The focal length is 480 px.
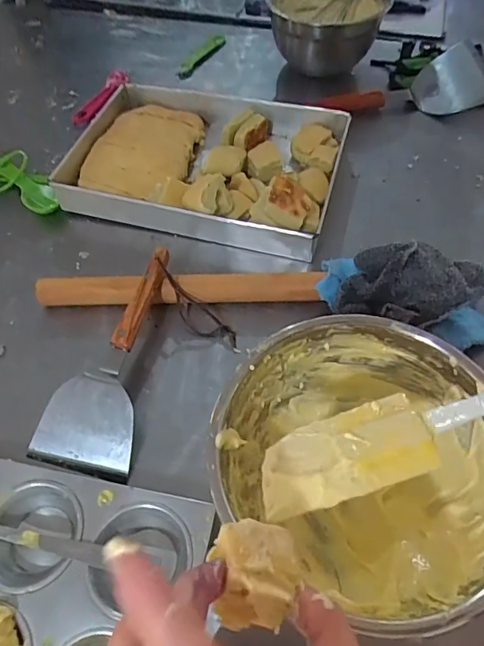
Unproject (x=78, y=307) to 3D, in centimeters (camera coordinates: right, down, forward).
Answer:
(-16.8, -1.6, 49.2)

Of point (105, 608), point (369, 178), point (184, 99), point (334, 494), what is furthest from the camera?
point (184, 99)

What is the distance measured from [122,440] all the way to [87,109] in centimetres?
49.5

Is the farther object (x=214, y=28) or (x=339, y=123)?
(x=214, y=28)

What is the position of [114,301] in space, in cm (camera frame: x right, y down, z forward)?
(-12.8, -2.1, 48.2)

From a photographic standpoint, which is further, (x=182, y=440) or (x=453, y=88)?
(x=453, y=88)

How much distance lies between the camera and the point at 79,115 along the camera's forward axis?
2.205 feet

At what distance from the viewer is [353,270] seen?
1.524 feet

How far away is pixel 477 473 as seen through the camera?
1.076 feet

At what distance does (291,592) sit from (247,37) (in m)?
0.855

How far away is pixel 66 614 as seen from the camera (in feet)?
1.047

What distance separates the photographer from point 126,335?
0.427 meters

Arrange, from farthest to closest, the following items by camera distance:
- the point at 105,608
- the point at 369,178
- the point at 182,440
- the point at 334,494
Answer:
the point at 369,178, the point at 182,440, the point at 105,608, the point at 334,494

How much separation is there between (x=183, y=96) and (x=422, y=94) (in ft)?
1.073

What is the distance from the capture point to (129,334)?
429 mm

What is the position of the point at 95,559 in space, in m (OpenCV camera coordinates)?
(-0.101, 0.163, 0.331)

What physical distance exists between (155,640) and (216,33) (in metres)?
0.899

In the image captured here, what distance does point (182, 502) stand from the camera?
13.98 inches

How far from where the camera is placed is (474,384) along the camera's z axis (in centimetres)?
32.5

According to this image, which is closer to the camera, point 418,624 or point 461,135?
point 418,624

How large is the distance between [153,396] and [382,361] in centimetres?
20.6

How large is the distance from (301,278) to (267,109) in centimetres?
26.2

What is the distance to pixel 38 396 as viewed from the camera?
0.442m
